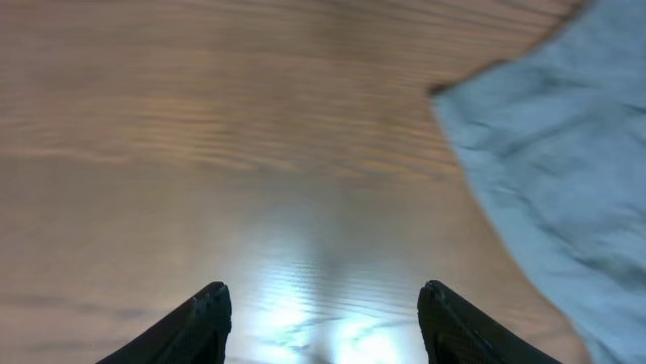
Is the grey cloth at <543, 119> leftwards compared to the claw? Yes or no?
No.
How far in the gripper's pointing direction does the grey cloth at <543, 119> lie beyond the fingertips? Give it in cm. Tell me briefly.
33.4 cm more.
